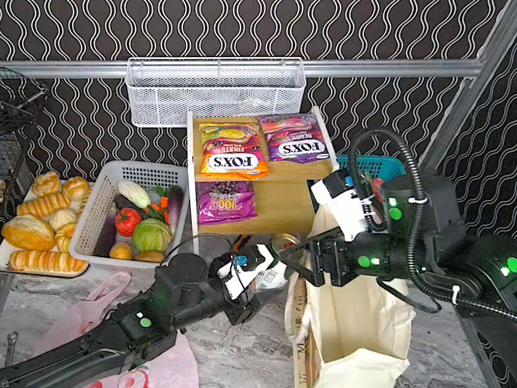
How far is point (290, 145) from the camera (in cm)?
80.9
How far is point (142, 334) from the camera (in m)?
0.549
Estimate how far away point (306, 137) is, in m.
0.817
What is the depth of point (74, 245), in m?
0.984
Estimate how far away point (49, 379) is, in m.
0.464
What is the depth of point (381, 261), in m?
0.492
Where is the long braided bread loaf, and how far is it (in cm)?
(22, 260), 102.9 cm
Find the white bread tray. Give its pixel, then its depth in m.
(2, 260), 1.059 m
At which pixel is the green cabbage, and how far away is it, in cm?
(152, 235), 100.9 cm
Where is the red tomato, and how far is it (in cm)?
(126, 219), 107.2 cm
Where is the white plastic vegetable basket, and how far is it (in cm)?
(132, 214), 107.8 cm
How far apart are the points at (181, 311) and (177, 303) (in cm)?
1.4
